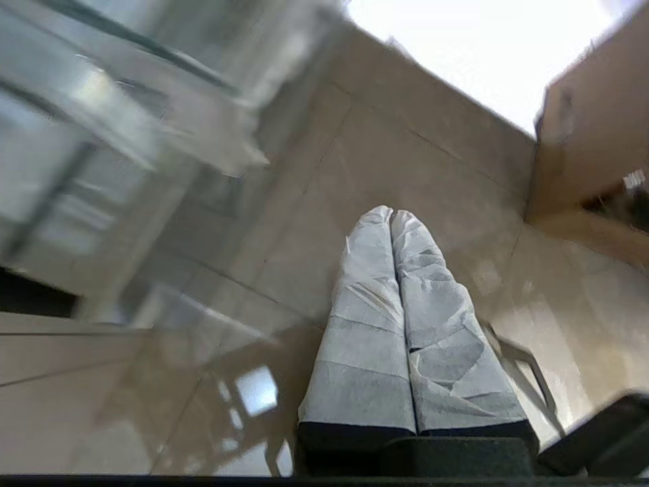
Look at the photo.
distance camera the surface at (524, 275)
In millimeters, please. about 1213 mm
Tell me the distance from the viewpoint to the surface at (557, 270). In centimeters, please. about 124.0 cm
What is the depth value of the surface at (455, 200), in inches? about 47.5 in
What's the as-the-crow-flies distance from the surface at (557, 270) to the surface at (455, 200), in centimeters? about 37.5 cm
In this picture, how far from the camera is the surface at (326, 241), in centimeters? about 108.8 cm
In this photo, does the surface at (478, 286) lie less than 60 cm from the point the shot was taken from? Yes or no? no
